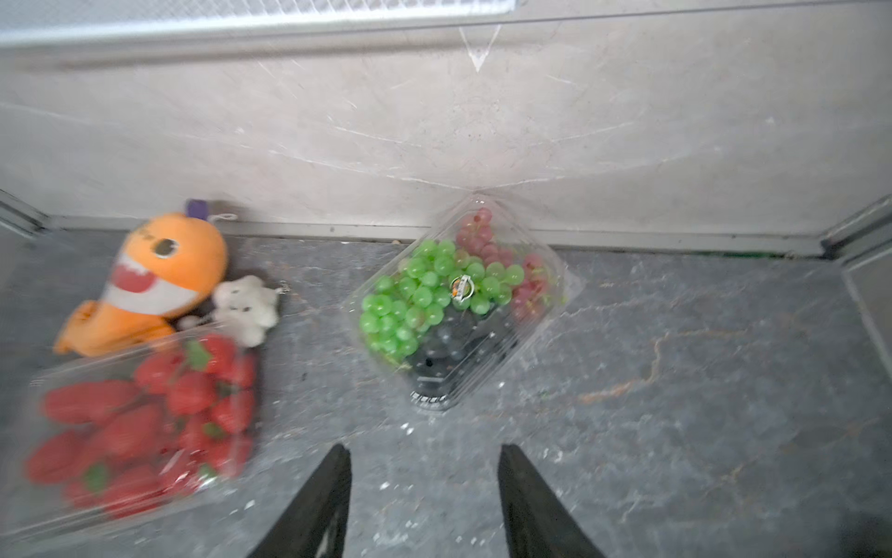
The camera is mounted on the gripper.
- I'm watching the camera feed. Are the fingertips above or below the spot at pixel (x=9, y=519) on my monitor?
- above
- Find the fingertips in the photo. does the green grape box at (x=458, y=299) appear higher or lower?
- higher
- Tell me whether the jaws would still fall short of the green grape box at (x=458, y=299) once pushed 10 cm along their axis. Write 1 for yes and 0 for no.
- 1
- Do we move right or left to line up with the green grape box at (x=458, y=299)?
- right
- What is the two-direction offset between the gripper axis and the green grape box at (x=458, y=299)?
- right: 2.5 cm, then down: 5.7 cm
